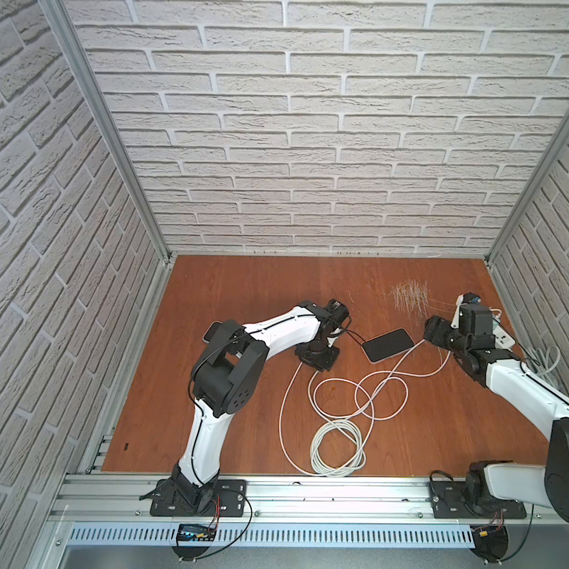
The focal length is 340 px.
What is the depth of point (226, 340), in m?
0.55
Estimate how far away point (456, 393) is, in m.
0.92
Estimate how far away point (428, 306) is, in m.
1.09
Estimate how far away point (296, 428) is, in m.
0.86
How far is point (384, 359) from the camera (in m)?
0.97
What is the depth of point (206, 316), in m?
1.06
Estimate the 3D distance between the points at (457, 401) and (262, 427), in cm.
50.8
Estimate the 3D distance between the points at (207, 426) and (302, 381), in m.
0.39
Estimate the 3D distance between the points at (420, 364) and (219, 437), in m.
0.59
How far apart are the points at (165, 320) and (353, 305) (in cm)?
58.8
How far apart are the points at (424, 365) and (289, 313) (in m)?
0.49
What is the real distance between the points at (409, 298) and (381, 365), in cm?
26.8
